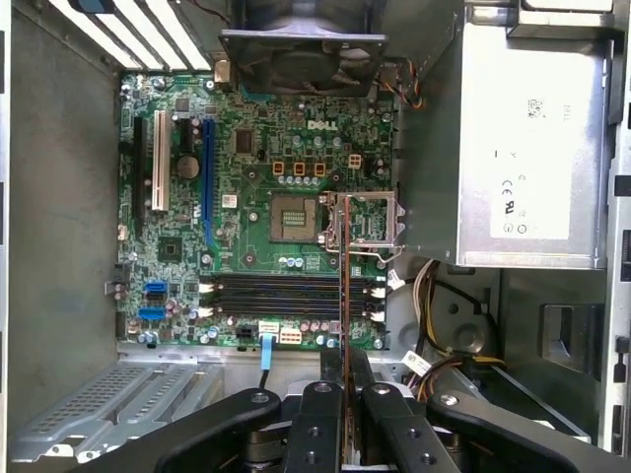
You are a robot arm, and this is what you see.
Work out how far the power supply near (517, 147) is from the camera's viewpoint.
The power supply near (517, 147) sits about 20.7 cm away.
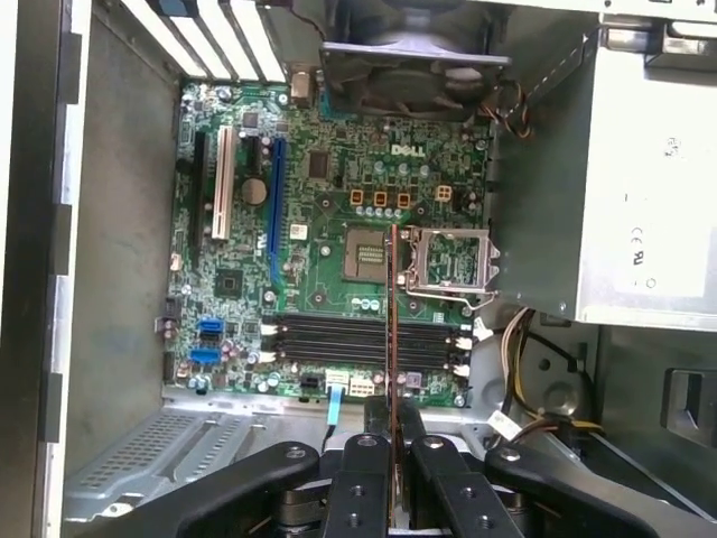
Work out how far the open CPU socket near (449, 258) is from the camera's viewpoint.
The open CPU socket near (449, 258) sits about 35.1 cm away.
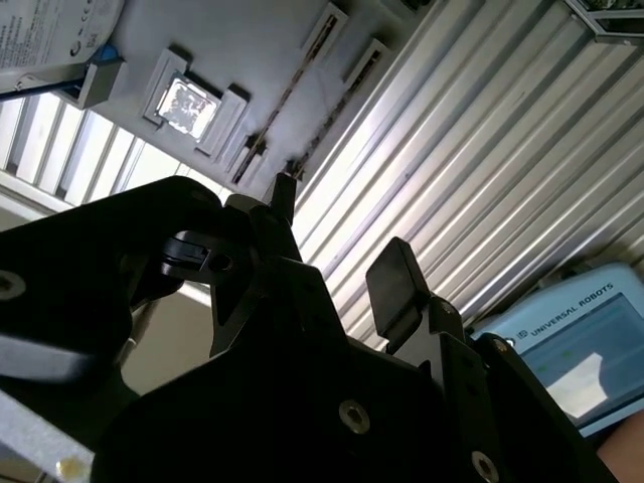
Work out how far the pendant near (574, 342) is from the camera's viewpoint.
The pendant near (574, 342) sits about 37.8 cm away.
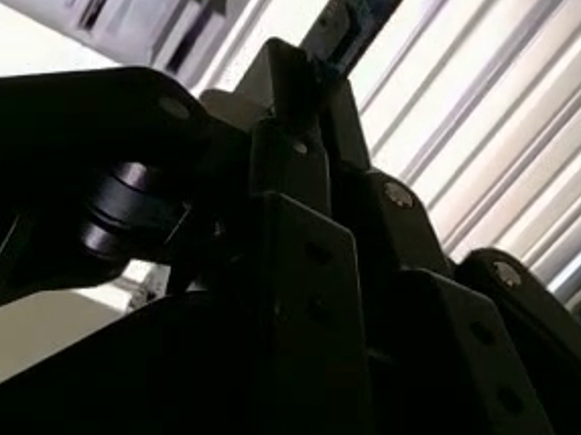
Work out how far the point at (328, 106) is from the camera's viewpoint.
The point at (328, 106) sits about 13.9 cm away.
